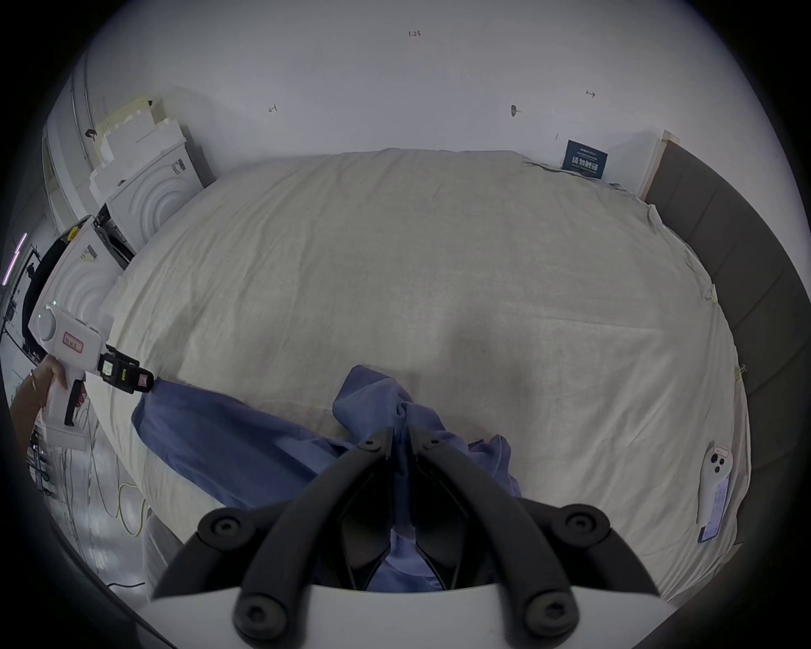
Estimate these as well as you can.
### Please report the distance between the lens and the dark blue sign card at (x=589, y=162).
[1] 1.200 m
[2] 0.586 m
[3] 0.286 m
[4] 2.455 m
2

